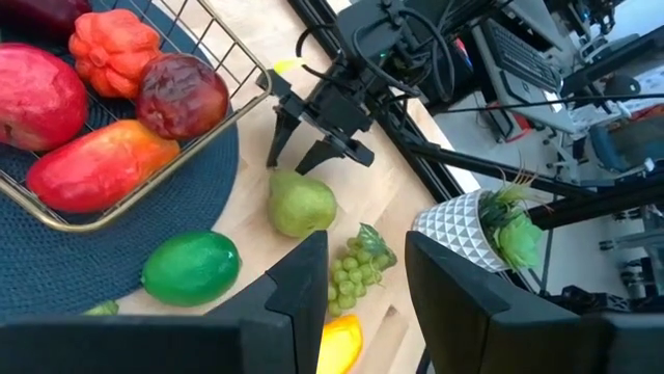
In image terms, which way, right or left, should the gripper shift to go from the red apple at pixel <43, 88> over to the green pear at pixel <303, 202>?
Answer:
right
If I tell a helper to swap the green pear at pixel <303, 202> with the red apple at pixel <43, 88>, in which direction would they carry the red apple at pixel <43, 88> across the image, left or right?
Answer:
right
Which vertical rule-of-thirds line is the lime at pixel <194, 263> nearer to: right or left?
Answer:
left
